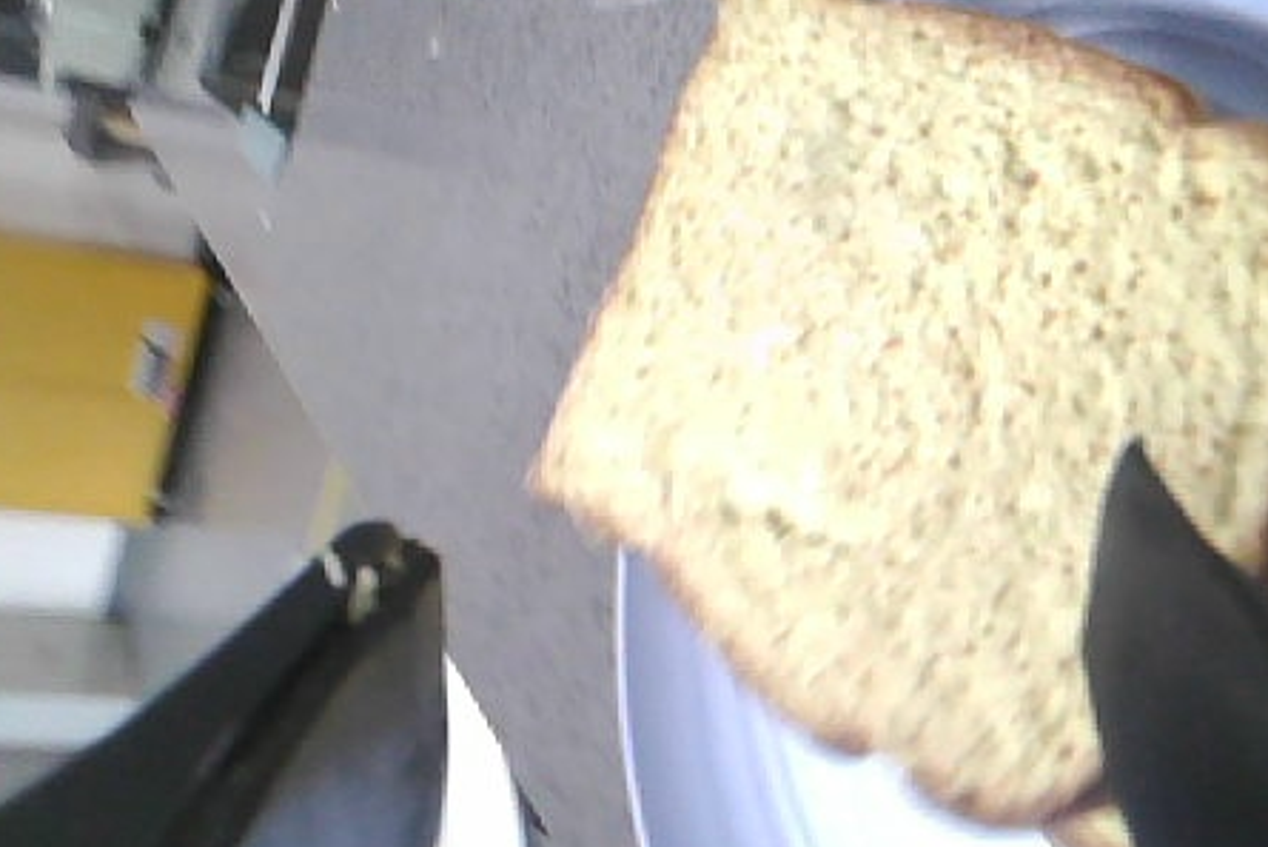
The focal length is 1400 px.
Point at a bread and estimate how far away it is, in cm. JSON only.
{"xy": [953, 252], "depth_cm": 20.4}
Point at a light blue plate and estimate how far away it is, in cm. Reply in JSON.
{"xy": [782, 842], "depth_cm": 29.0}
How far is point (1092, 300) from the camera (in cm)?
18.3
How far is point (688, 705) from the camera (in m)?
0.314
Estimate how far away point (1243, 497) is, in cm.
16.2
